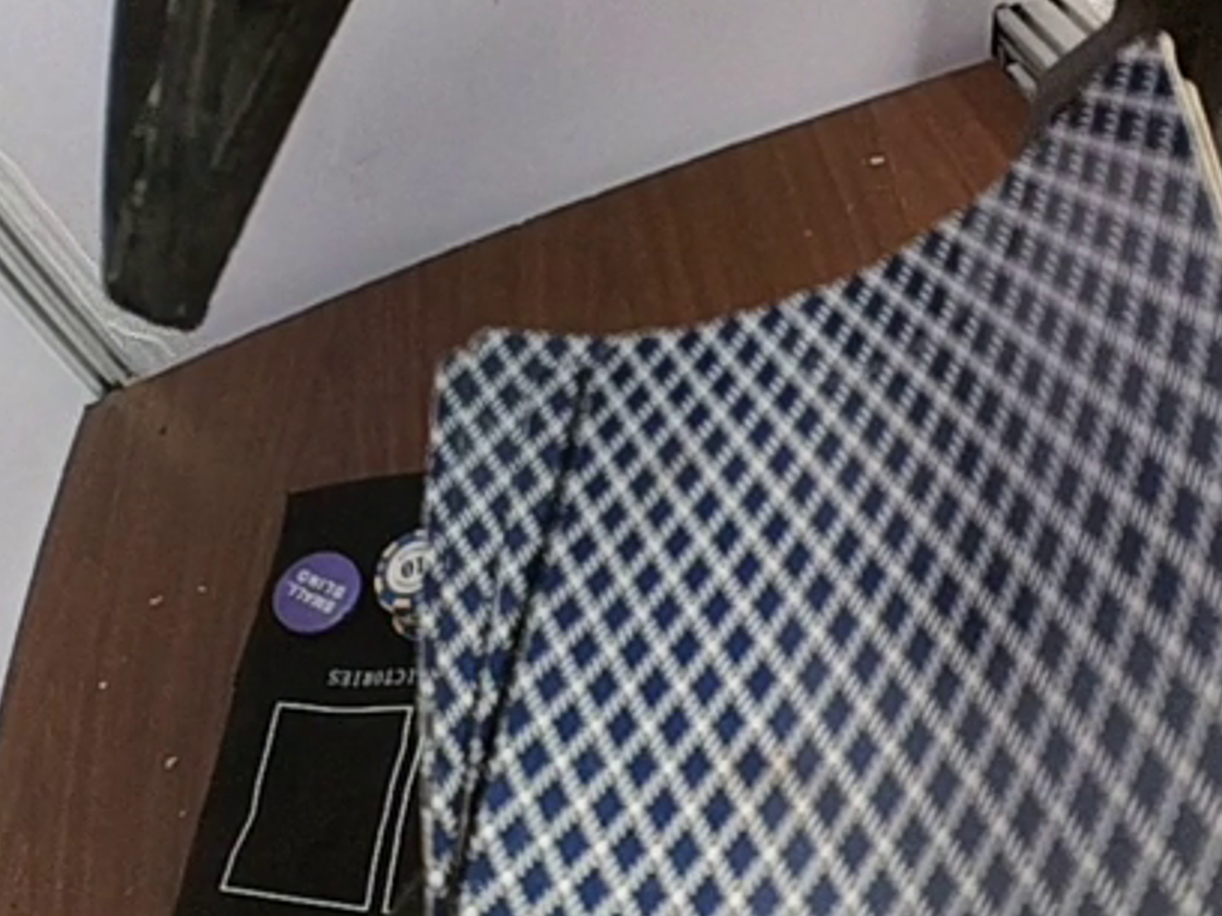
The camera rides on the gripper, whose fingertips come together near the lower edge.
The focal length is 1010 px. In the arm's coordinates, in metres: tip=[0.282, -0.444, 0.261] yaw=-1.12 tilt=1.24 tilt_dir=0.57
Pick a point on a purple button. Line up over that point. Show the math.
Purple button: pixel (321, 585)
Going straight down, the gripper lands at: (687, 897)
Offset right in the image ≈ -0.267 m
Offset up in the image ≈ 0.228 m
Image right, in the arm's axes = (cos(yaw), sin(yaw)) = (cos(-1.12), sin(-1.12)) = (0.436, -0.900)
Image up, in the arm's axes = (-sin(yaw), cos(yaw)) = (0.900, 0.436)
Move = offset right × image right + offset up × image up = -0.267 × (0.436, -0.900) + 0.228 × (0.900, 0.436) = (0.089, 0.340) m
Target = tip + move = (0.282, -0.444) + (0.089, 0.340) = (0.371, -0.104) m
Distance to move = √(0.089² + 0.340²) = 0.351 m
Lined up before the move (within 0.02 m)? 0.351 ≥ 0.02, so no
